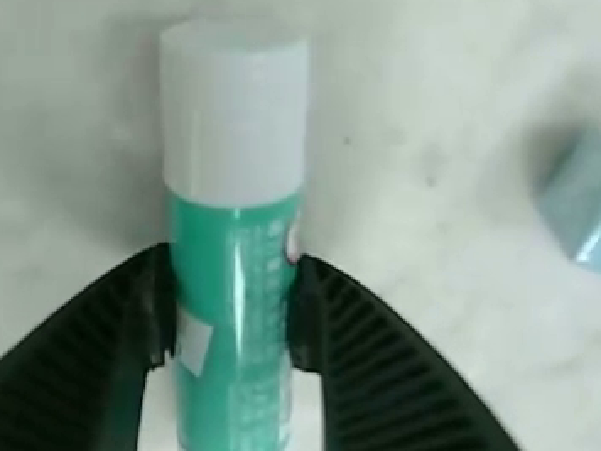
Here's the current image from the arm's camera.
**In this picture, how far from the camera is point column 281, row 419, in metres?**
0.146

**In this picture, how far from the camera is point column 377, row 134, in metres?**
0.134

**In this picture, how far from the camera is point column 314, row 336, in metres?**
0.119

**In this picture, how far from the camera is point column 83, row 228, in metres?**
0.138

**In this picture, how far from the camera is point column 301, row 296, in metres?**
0.124

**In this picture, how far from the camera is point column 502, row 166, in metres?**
0.139

